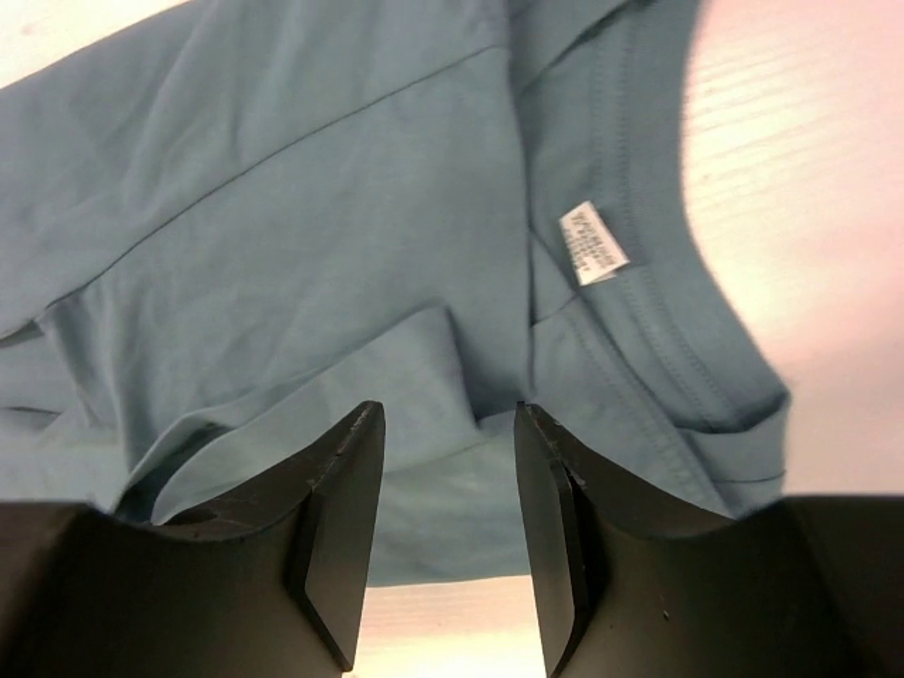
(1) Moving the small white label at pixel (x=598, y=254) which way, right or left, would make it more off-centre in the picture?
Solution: Right
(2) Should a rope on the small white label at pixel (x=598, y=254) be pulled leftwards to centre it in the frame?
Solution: Yes
